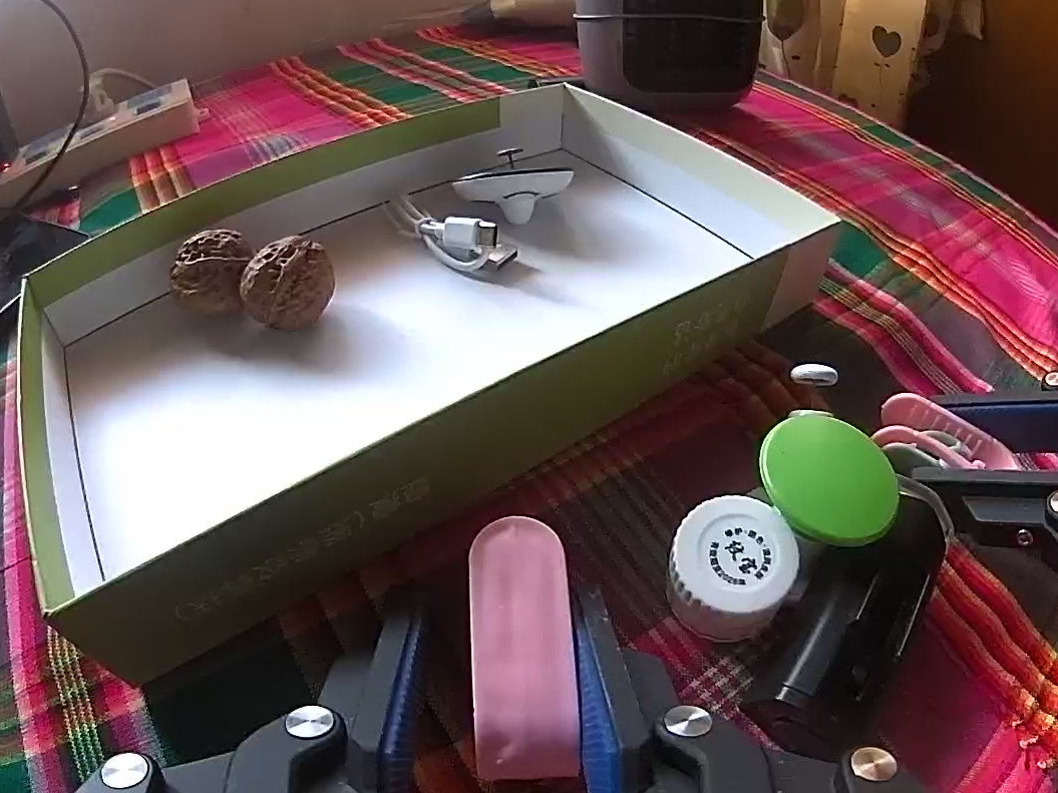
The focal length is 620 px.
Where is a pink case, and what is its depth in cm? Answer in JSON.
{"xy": [525, 679], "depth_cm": 10.0}
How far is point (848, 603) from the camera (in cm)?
10.5
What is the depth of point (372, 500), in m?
0.122
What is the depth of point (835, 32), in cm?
64.5
